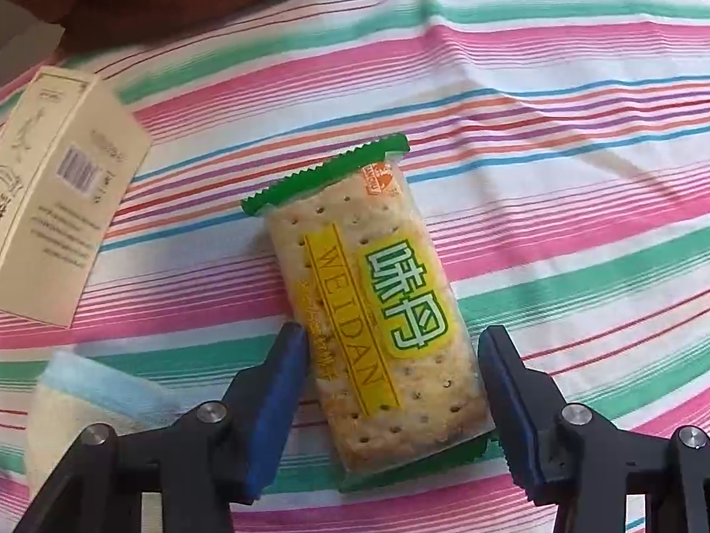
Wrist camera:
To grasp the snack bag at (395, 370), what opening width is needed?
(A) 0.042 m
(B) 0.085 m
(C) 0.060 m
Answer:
A
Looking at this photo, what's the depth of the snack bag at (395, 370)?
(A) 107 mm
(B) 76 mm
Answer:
A
